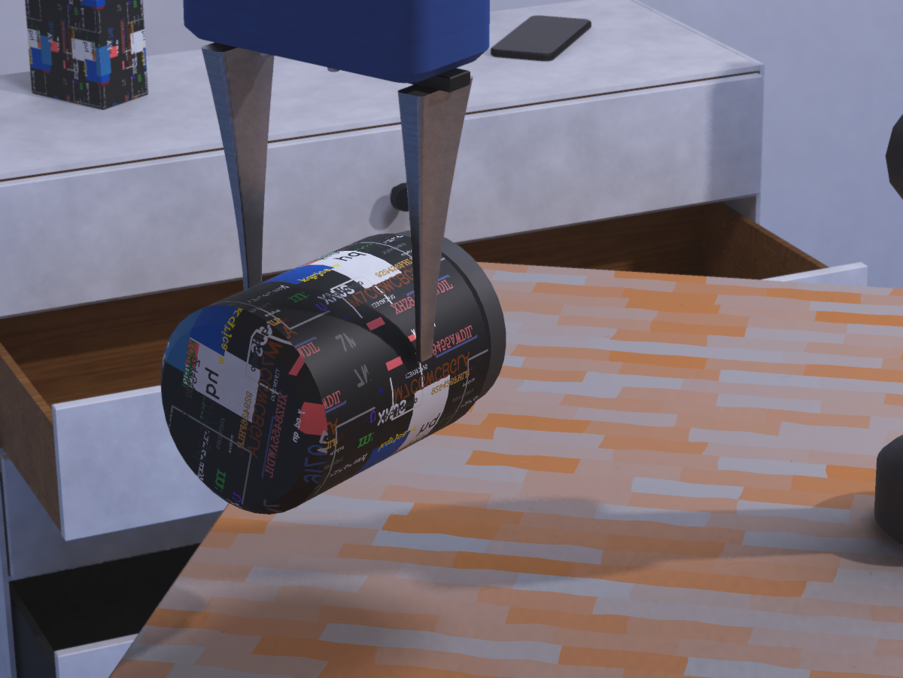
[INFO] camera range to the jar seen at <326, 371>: 1.053 m
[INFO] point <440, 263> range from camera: 1.126 m
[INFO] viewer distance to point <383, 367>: 1.077 m
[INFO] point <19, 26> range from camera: 3.028 m
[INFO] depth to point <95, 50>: 2.564 m
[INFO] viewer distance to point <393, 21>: 1.012 m
